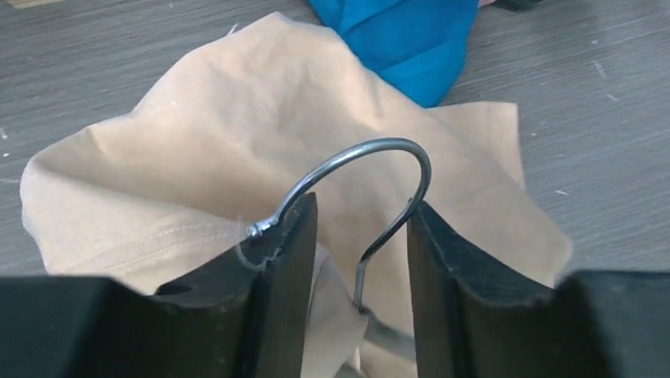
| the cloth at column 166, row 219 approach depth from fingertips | 1.9 cm |
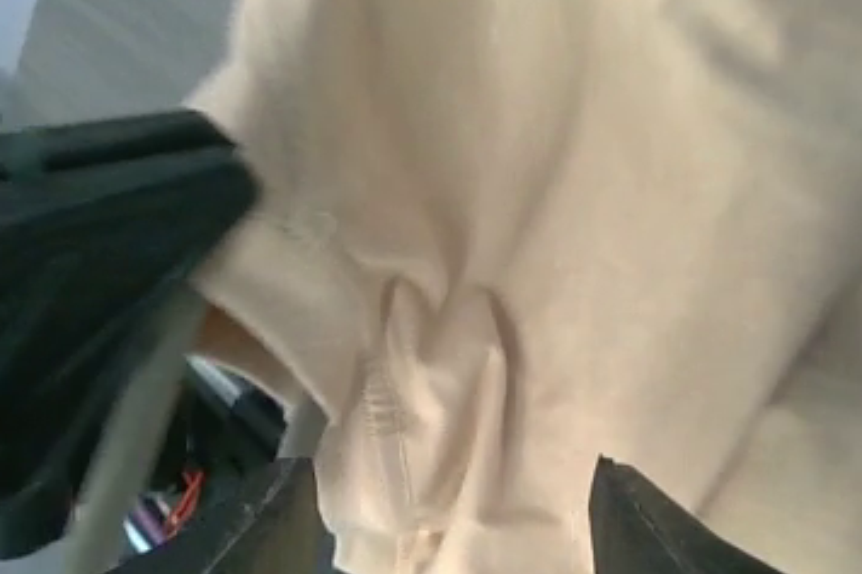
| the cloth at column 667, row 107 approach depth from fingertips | 12.9 cm |
